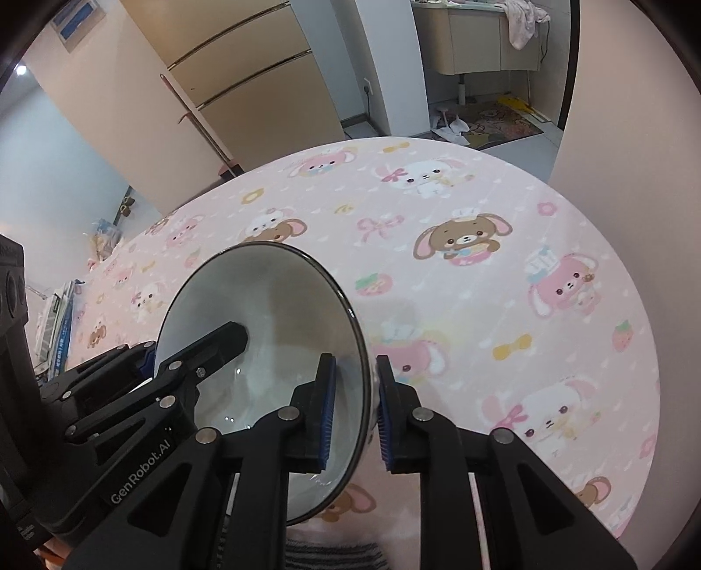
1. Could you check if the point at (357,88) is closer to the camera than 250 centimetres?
Yes
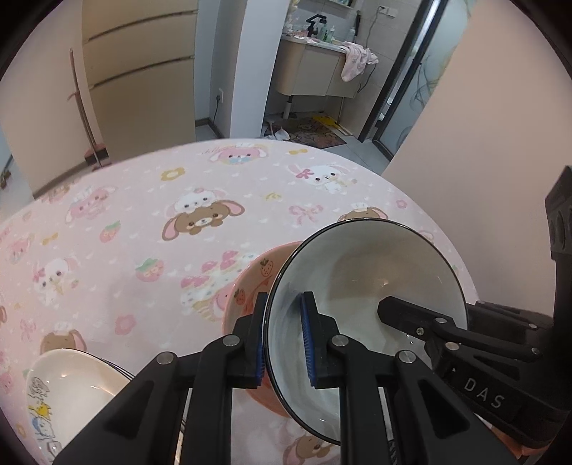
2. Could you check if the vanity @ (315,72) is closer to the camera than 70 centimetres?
No
